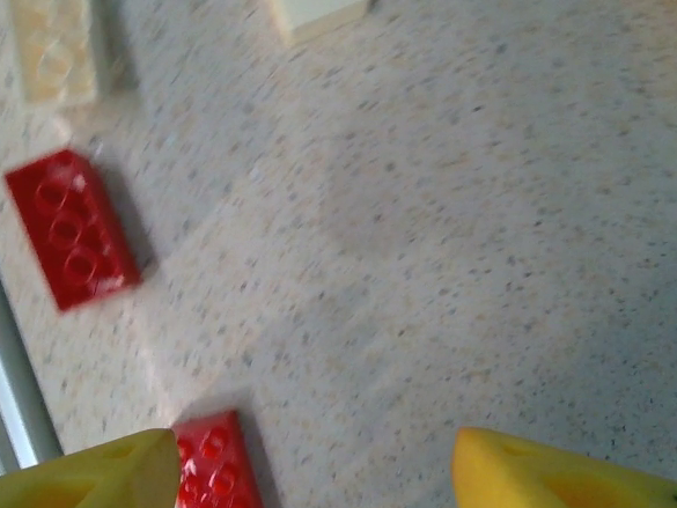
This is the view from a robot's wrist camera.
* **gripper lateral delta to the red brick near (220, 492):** left: 39 millimeters
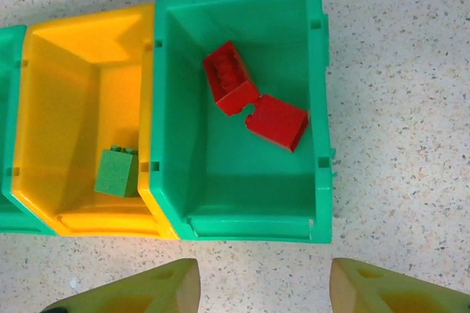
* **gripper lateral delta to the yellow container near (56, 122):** left: 179 millimeters
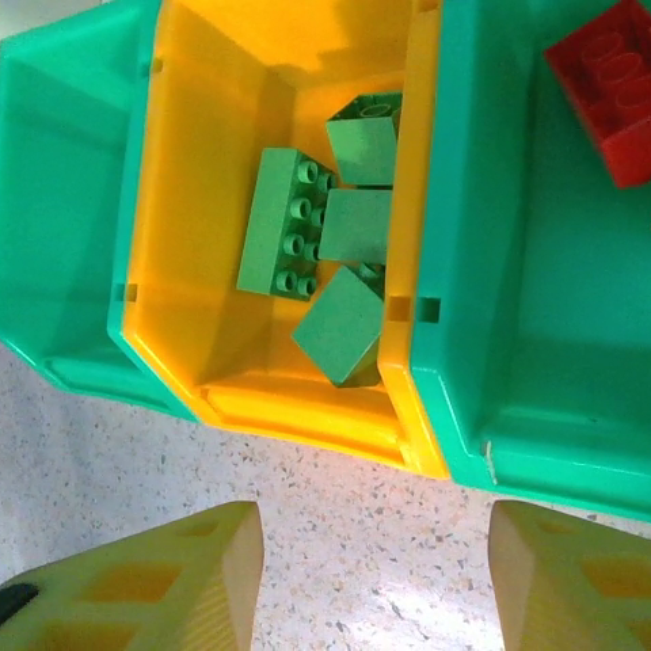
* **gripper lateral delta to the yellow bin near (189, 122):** left: 73 millimeters
